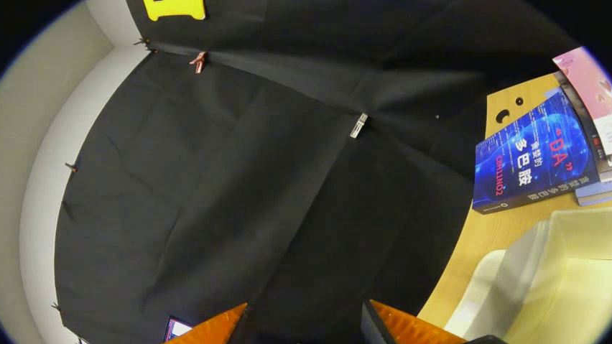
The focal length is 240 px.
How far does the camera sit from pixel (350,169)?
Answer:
789 millimeters.
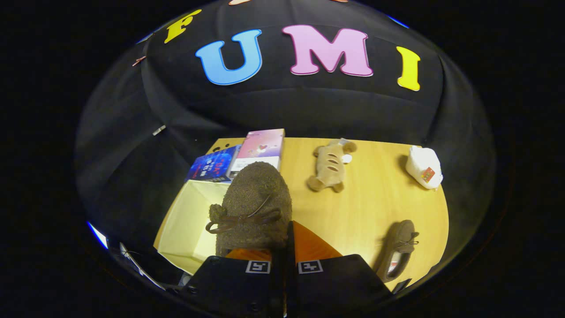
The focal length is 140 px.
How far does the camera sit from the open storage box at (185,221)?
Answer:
305 millimeters.
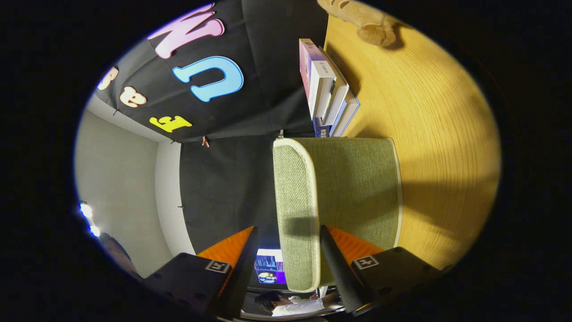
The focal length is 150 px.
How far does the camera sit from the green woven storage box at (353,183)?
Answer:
173 millimeters.
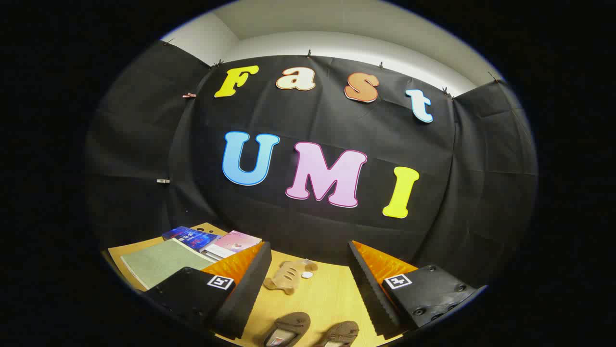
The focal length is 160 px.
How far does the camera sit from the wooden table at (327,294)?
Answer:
428 millimeters.
